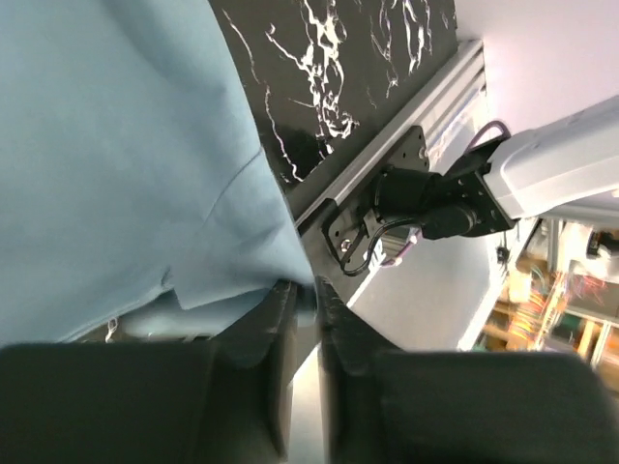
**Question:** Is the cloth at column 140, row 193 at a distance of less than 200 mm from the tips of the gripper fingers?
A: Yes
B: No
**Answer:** A

